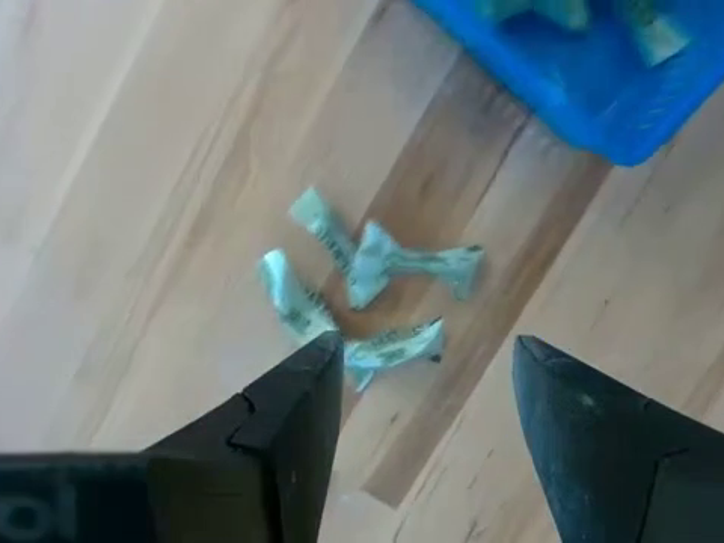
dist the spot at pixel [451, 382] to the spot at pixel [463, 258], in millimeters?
61 millimeters.
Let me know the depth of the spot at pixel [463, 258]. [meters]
0.222 meters.
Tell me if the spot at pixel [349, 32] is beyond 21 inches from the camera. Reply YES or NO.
NO.
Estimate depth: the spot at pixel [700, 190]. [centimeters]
21.3 centimeters.
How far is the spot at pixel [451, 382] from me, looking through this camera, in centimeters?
23.4 centimeters.
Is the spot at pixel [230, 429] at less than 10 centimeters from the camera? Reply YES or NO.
YES.
